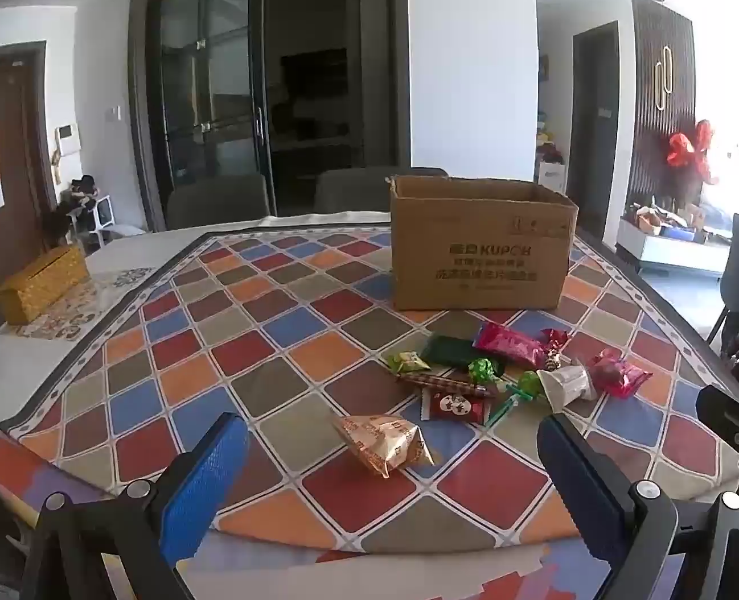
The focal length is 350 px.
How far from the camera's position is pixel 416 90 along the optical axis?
1.350m

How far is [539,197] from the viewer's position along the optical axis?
478 mm

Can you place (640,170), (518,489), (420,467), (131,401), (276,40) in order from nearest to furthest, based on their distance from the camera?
(518,489), (420,467), (131,401), (276,40), (640,170)

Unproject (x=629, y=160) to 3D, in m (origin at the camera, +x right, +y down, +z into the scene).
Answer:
(1.949, -1.101, 1.965)

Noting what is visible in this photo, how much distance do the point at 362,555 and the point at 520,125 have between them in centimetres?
169.4

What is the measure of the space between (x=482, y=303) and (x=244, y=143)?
1.692 metres

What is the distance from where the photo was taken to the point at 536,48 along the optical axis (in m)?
1.169

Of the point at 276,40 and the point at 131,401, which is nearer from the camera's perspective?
the point at 131,401

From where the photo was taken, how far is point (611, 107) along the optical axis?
225.2 centimetres

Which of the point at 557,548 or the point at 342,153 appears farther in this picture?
the point at 342,153

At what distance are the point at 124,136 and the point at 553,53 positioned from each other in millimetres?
4152

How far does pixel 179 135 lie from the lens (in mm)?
1640

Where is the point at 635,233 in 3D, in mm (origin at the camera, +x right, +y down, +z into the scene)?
(1885, -507, 1943)

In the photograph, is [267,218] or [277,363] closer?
[277,363]

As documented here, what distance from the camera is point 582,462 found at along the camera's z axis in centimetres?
7.0

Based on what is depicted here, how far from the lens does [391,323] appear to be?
0.435 meters

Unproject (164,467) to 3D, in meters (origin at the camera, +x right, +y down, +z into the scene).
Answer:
(-0.189, 0.148, 0.251)

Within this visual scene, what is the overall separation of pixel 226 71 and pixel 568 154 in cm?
326.4

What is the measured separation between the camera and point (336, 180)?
918 millimetres

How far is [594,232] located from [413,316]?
3.202 meters

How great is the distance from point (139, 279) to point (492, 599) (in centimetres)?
78.3

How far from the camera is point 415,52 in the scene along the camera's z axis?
1.258m

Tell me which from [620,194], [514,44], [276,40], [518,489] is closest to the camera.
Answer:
[518,489]
